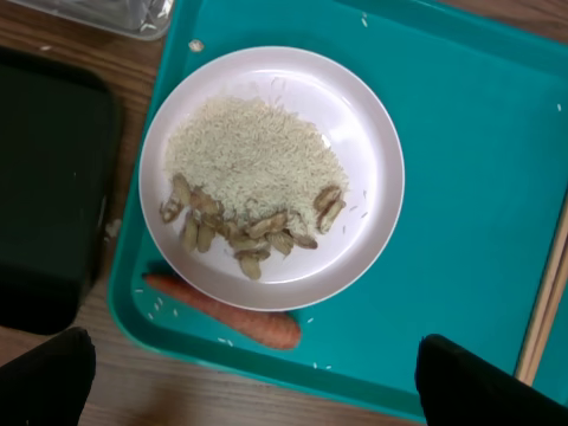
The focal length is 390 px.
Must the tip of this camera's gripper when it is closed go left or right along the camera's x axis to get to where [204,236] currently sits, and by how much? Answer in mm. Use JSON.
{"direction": "left", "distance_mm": 52}

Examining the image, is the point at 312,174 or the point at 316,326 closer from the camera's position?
the point at 312,174

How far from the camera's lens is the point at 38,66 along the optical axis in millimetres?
259

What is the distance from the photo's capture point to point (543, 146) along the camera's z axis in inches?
11.87

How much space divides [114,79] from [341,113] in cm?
16.6

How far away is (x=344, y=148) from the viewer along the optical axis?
0.940ft

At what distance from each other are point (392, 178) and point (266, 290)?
0.415ft

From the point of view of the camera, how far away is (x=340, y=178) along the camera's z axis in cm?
28.9

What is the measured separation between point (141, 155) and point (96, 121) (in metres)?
0.046

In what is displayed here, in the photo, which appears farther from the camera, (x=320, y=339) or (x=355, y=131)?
(x=320, y=339)

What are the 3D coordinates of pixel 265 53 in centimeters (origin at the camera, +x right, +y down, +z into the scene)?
(-1.3, -10.7, 25.7)

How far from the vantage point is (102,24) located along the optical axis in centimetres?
25.5

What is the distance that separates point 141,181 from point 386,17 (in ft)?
0.681

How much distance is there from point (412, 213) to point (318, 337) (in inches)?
4.92

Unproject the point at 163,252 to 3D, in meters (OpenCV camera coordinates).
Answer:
(-0.088, 0.029, 0.275)

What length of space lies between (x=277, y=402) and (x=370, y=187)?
200mm

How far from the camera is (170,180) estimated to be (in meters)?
0.277

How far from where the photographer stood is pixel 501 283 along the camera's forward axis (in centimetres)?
32.1

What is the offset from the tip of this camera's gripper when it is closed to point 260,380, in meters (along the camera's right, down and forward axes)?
(-0.011, 0.101, 0.214)

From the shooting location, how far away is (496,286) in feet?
1.056

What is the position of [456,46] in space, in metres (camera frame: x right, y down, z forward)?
(0.122, -0.119, 0.282)

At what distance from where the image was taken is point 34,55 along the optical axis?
0.855 feet

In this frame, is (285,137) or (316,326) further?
(316,326)

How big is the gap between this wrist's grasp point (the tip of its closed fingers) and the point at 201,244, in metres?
0.200

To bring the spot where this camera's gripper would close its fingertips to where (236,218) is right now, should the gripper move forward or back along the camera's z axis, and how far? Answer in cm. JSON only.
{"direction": "forward", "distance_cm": 18.5}
